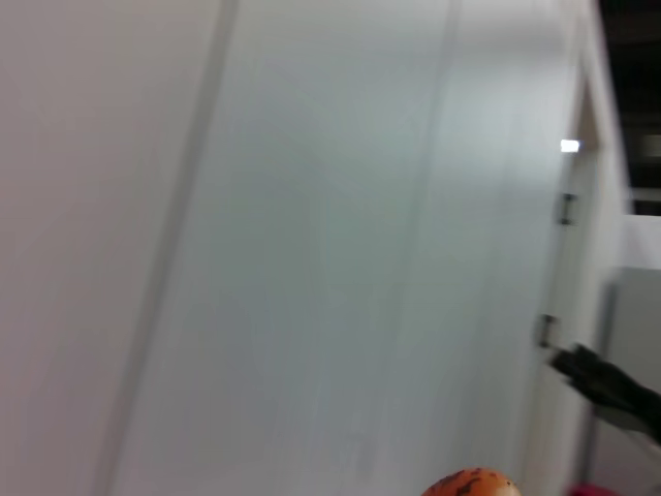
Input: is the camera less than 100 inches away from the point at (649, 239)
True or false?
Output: True
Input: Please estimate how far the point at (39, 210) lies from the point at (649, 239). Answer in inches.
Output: That's roughly 62.0 inches.
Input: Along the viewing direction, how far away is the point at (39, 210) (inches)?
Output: It's about 9.4 inches away.
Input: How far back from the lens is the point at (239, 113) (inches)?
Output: It's about 12.8 inches away.
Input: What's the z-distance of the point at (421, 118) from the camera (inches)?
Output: The depth is 20.3 inches.
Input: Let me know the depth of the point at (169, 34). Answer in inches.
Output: The point at (169, 34) sits about 11.0 inches away.
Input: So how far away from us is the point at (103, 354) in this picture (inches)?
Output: Depth: 10.6 inches.
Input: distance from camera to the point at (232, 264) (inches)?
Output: Its depth is about 13.2 inches.
